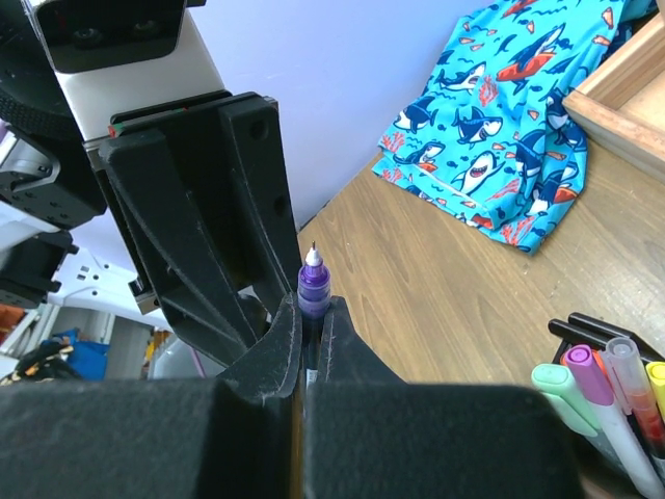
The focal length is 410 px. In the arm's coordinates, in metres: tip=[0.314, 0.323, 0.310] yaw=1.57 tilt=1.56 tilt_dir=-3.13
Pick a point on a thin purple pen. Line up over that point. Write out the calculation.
Thin purple pen: at (314, 286)
Where the gripper would land: (591, 446)
Error right in the image ≈ 0.022 m (as if seen from straight overhead; perspective puts the point's pixel left of the landing spot)
Error up in the image ≈ -0.013 m (as if seen from straight overhead; perspective puts the point's pixel above the landing spot)
Image right, in the arm's axes = (cos(yaw), sin(yaw)) = (cos(1.57), sin(1.57)) = (0.001, 1.000)
Image up, in the arm's axes = (-sin(yaw), cos(yaw)) = (-1.000, 0.001)
Move = error right · image right + error up · image up = 0.022 · (0.001, 1.000) + (-0.013) · (-1.000, 0.001) = (0.013, 0.022) m
Goal = tip + move = (0.314, 0.323) + (0.013, 0.022) = (0.327, 0.345) m
Distance to move = √(0.013² + 0.022²) = 0.026 m
Lined up before moving (within 0.02 m)? 0.026 ≥ 0.02, so no
